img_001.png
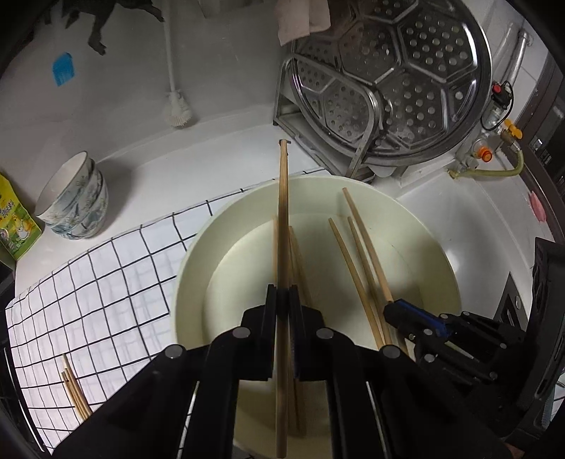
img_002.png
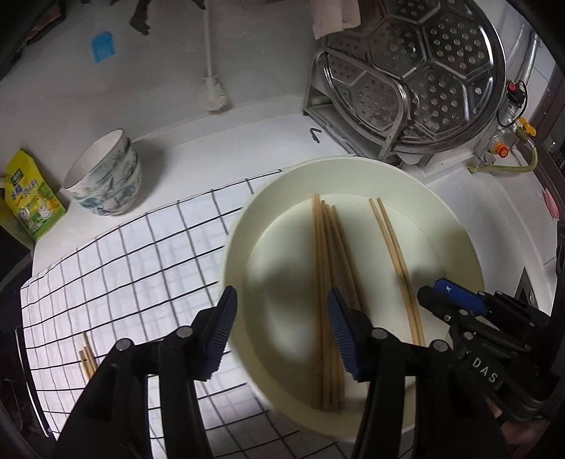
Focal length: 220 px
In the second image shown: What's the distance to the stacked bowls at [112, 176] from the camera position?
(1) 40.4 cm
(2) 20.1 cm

(2) 20.1 cm

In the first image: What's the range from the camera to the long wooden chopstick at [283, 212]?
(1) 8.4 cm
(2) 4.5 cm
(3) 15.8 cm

(3) 15.8 cm

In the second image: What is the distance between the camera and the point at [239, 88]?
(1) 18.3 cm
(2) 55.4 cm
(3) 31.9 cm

(3) 31.9 cm

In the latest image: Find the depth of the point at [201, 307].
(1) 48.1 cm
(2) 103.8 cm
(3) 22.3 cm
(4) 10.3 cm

(3) 22.3 cm

